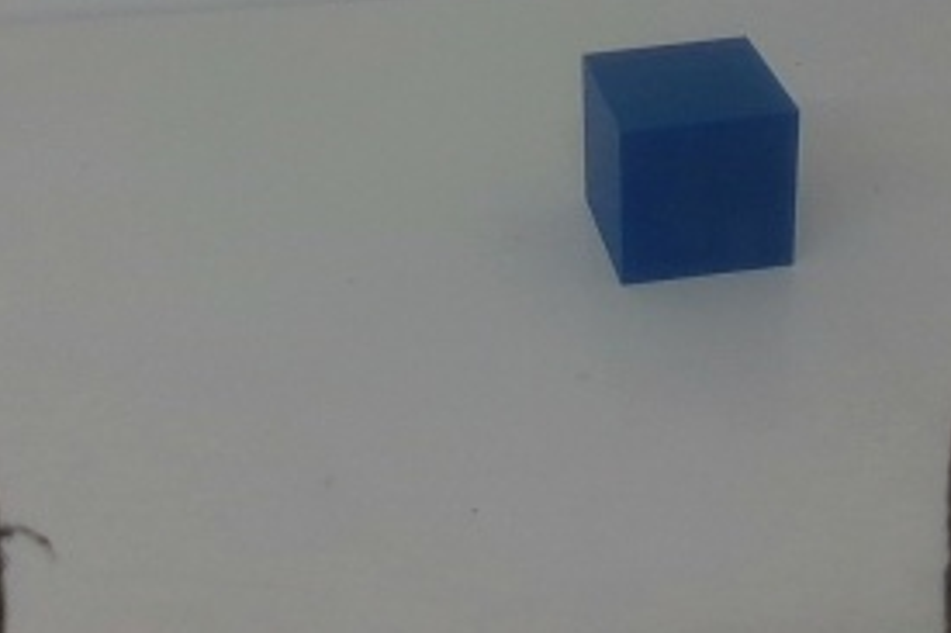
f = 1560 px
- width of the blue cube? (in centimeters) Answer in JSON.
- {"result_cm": 6.1}
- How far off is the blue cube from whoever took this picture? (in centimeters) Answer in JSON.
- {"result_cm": 42.5}
